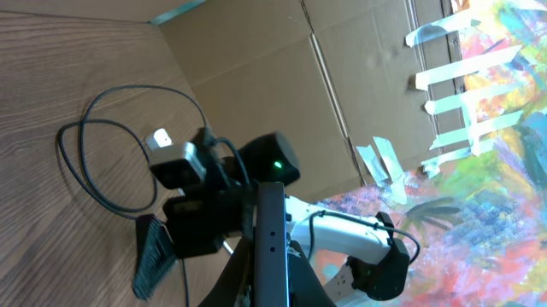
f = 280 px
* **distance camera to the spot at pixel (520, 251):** 1.226m
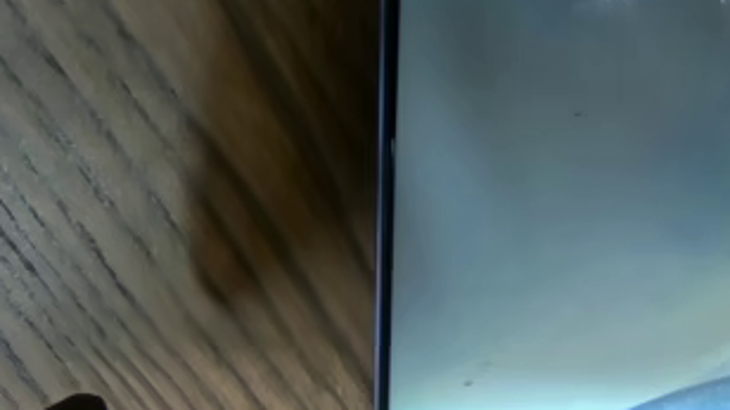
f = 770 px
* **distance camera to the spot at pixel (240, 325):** 0.121m
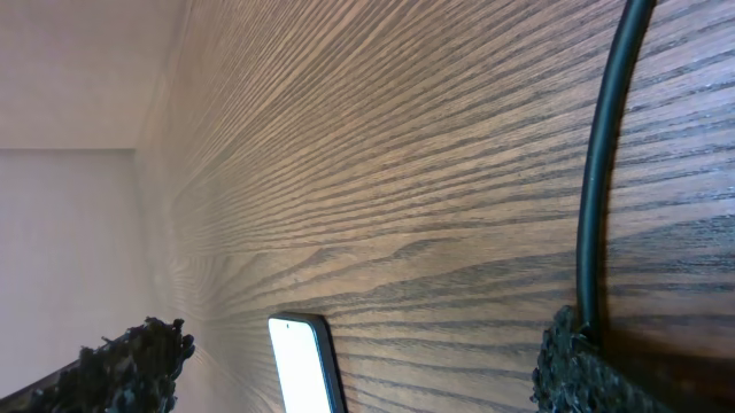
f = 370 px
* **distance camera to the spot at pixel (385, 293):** 0.166m
